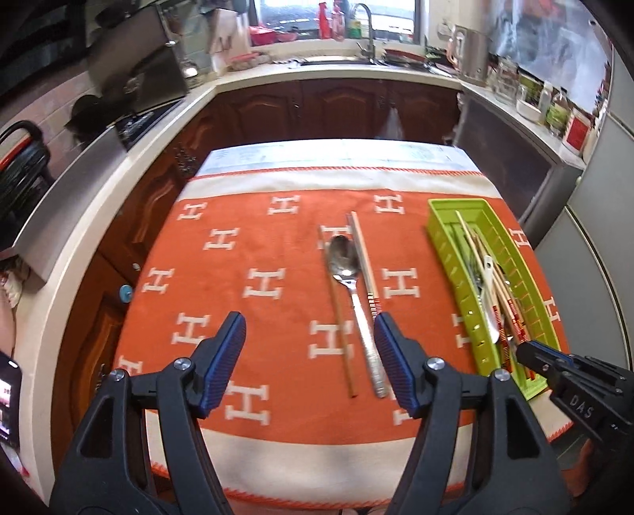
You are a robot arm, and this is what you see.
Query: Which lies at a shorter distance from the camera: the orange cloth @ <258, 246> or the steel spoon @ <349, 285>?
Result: The steel spoon.
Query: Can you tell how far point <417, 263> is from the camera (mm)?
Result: Roughly 313 mm.
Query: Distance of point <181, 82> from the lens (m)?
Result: Roughly 0.668 m.
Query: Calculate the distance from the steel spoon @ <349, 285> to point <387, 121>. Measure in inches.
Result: Roughly 36.3 in.
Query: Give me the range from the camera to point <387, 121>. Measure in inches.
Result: Roughly 36.6 in.
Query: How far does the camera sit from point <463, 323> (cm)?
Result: Roughly 25.3 cm.
